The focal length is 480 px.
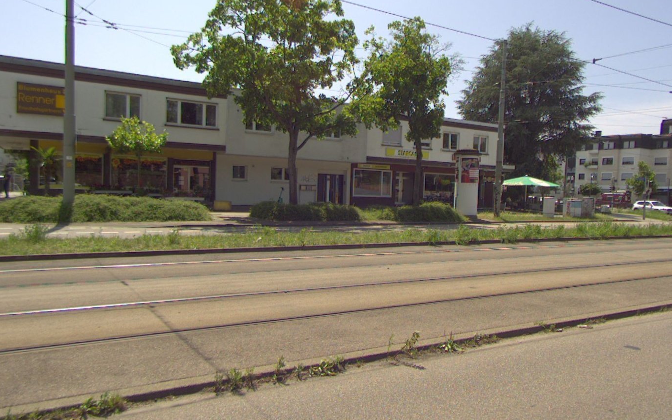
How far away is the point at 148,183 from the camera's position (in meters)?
28.5

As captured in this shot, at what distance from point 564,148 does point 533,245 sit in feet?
133

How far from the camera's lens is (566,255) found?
12.5 metres

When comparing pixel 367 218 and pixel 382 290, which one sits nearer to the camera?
pixel 382 290

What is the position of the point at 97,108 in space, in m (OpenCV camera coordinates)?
(-12.46, -5.07, 24.95)

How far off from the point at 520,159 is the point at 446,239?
3811cm

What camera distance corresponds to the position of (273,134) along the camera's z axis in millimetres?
30092

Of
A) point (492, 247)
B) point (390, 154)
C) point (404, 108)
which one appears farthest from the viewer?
point (390, 154)

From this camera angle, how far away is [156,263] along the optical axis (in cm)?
893

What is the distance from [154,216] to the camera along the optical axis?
63.0 ft

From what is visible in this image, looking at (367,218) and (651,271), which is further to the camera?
(367,218)

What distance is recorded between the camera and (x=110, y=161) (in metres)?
27.2

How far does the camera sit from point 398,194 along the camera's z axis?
129 feet

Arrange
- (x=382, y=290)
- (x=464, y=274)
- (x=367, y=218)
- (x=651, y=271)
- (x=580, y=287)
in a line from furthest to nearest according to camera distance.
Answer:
(x=367, y=218), (x=651, y=271), (x=464, y=274), (x=580, y=287), (x=382, y=290)

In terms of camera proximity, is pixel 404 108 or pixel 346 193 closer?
pixel 404 108

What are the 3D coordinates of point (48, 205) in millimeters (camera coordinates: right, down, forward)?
(-10779, -162, 17913)

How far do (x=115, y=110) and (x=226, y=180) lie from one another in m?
7.71

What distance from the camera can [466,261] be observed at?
35.1ft

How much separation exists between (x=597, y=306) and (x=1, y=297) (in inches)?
315

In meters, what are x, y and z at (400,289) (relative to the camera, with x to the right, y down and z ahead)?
(1.02, 1.21, 7.66)

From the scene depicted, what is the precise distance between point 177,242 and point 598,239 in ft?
47.2

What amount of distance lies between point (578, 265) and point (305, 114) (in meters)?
14.5

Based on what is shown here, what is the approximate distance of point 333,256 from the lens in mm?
10650
